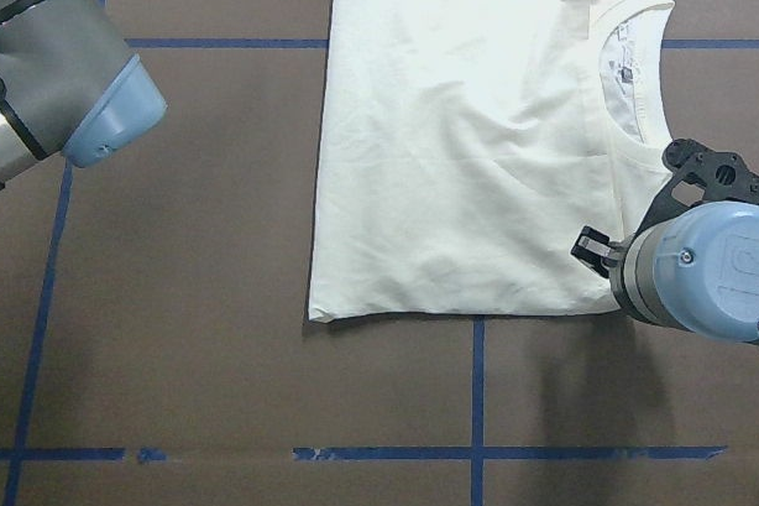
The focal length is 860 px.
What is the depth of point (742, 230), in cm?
46.8
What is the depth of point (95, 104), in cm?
56.3
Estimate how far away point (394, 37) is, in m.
0.877
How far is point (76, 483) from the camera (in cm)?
74.1
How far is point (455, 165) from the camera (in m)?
0.836
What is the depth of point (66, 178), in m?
0.840
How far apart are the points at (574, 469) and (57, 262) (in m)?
0.516
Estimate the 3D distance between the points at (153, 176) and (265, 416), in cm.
25.9
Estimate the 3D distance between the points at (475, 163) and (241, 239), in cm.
23.4
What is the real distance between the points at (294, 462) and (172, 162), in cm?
31.2
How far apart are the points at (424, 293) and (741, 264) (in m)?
0.390
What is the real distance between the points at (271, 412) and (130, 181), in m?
0.265
